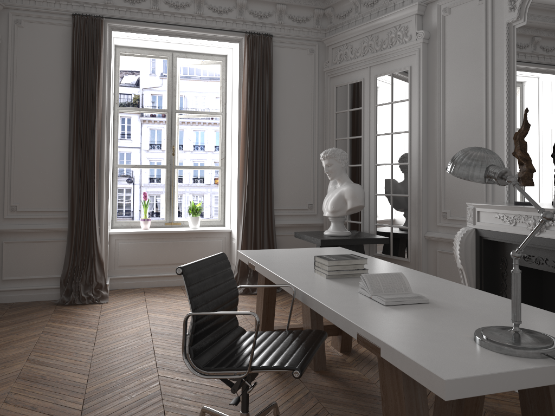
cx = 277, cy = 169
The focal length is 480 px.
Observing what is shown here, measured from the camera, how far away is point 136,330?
417cm

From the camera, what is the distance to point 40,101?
5.22 m

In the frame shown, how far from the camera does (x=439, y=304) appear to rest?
219 centimetres

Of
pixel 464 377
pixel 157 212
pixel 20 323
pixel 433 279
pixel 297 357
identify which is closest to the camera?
pixel 464 377

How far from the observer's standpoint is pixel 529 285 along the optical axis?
3.66 metres

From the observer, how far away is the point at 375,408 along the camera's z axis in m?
2.76

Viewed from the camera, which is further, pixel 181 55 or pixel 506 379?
pixel 181 55

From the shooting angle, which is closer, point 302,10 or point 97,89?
point 97,89

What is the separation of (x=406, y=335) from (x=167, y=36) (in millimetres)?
4806

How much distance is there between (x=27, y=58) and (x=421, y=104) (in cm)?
421

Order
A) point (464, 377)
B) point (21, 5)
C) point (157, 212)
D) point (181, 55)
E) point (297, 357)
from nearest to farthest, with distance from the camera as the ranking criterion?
point (464, 377)
point (297, 357)
point (21, 5)
point (181, 55)
point (157, 212)

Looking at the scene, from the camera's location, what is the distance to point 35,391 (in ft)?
9.63

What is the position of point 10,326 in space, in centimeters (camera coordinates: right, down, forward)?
(-237, 139, 424)

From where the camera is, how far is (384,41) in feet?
17.4

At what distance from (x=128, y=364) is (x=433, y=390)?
2.61 metres

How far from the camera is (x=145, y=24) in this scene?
5.52 metres

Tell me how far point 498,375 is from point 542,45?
125 inches

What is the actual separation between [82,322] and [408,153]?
11.7 feet

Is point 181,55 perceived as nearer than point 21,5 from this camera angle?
No

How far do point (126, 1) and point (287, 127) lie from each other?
2391 mm

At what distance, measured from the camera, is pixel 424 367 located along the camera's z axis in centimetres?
144

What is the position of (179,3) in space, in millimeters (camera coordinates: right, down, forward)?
(-1159, -1953, 5646)

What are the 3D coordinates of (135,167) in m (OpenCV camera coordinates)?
(-1.81, -0.03, 6.13)
